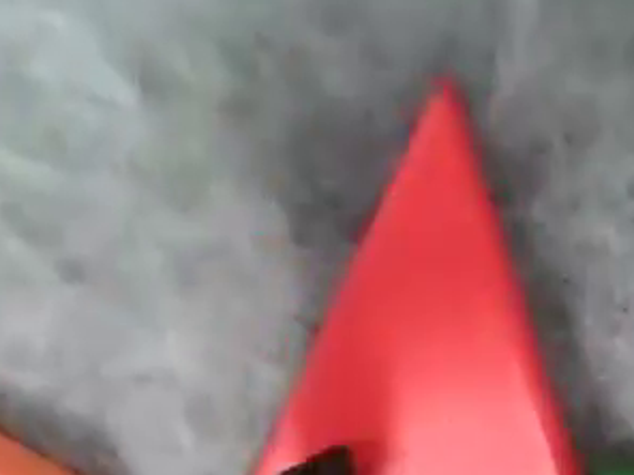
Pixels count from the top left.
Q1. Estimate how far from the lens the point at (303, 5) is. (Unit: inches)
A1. 4 in.

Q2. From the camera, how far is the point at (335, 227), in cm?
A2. 12 cm.

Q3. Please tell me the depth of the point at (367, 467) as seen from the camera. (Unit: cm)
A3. 13 cm.

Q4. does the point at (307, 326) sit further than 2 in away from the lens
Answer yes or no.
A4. Yes.

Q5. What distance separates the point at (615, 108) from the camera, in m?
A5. 0.11 m.

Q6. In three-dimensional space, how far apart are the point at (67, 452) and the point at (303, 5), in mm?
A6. 71 mm.

